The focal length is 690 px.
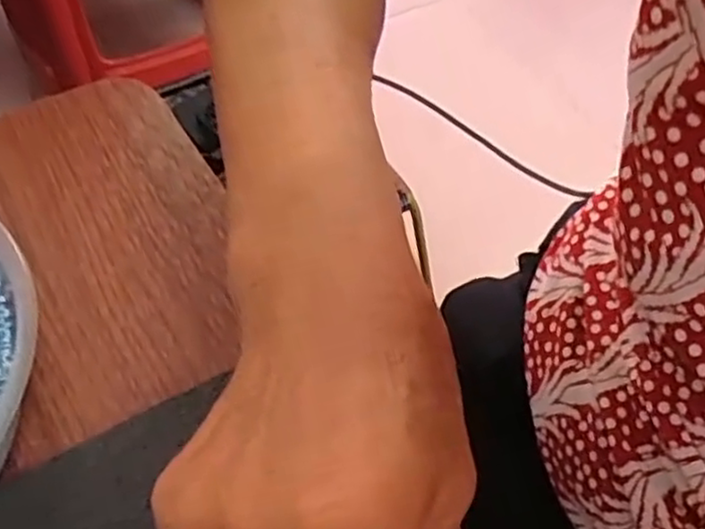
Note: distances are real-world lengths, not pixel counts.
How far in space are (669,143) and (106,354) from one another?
23.4 centimetres

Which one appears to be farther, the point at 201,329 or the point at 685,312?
the point at 201,329

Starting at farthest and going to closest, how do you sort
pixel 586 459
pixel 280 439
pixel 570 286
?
pixel 570 286
pixel 586 459
pixel 280 439

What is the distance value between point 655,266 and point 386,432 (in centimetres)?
15.2

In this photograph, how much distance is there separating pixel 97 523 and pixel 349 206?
0.15 meters

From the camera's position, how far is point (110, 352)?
297 mm

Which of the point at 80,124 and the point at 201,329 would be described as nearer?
the point at 201,329

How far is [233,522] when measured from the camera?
0.14m

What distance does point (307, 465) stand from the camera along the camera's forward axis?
5.59 inches

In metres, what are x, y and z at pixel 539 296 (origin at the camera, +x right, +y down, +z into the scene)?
(0.102, 0.018, 0.372)

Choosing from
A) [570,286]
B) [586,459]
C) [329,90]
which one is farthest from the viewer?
[570,286]

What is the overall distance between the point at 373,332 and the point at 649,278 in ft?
0.46

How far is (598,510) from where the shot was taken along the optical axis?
0.998 feet

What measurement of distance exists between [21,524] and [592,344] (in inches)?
9.73

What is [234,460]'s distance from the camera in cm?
15.4

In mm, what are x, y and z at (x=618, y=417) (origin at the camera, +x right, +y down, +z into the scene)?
(118, 68, 297)

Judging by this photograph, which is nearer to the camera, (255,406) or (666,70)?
(255,406)

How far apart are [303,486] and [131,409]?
0.16m

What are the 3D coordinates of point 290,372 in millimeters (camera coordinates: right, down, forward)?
(-15, 26, 164)

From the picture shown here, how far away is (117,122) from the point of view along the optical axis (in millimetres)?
375

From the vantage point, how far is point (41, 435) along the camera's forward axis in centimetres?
27.6

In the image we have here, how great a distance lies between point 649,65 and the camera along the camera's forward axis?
0.747ft

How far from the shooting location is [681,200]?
233 mm
